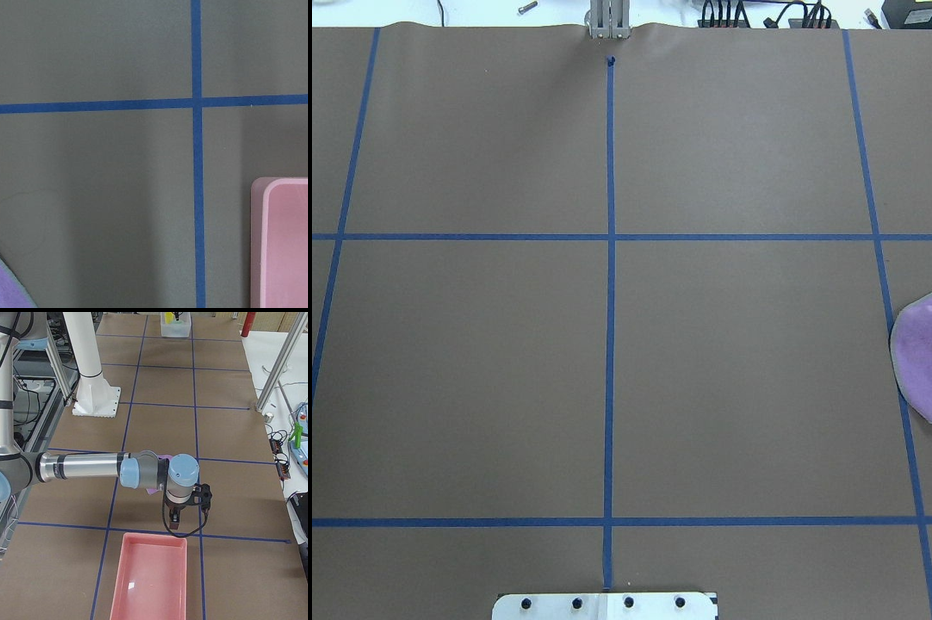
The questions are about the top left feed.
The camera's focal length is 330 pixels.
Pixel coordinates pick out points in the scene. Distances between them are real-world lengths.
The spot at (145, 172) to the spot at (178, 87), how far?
3.8 in
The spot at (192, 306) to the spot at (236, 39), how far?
11.4 in
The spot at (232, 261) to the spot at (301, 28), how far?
10.0 in
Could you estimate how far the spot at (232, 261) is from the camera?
13.6 in
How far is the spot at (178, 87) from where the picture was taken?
13.6 in
